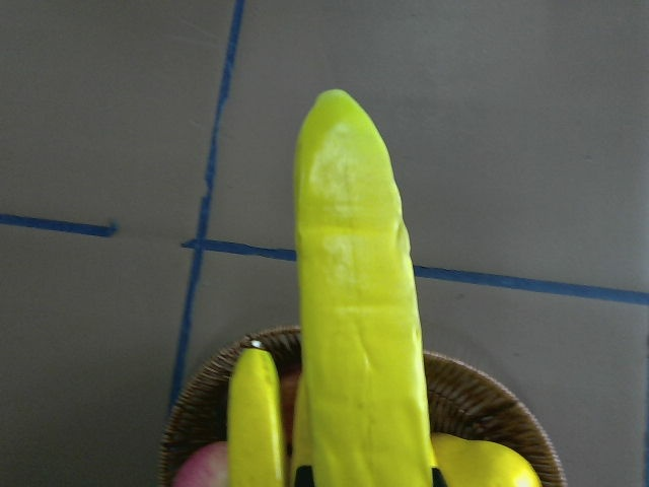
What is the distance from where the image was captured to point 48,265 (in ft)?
1.510

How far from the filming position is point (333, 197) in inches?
5.99

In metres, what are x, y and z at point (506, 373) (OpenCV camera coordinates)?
(0.152, 0.111, 0.394)

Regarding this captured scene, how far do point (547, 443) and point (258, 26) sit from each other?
0.448 m

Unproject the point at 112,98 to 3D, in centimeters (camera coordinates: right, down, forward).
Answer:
(-21.8, -14.6, 47.8)

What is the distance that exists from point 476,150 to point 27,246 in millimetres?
443

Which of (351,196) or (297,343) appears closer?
(351,196)

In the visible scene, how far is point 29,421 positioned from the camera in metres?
0.440

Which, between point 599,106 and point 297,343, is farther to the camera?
point 599,106

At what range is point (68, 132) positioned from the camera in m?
0.479

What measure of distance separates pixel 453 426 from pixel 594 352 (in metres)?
0.132

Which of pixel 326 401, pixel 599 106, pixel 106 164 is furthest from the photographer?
pixel 106 164

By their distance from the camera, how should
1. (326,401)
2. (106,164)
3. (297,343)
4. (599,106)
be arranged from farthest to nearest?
(106,164) > (599,106) > (297,343) > (326,401)

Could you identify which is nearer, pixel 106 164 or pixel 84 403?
pixel 84 403

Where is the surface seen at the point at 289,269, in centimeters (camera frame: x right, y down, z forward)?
(-3.3, 2.5, 43.0)

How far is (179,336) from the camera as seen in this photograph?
43.4 centimetres

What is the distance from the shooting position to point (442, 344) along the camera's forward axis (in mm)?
404

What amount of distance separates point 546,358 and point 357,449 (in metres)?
0.315

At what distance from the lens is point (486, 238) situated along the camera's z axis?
1.351ft

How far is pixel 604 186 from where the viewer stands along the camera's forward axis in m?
0.406

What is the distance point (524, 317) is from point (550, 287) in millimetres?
33

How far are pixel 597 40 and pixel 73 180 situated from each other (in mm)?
517

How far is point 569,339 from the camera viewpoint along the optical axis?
39.2 cm
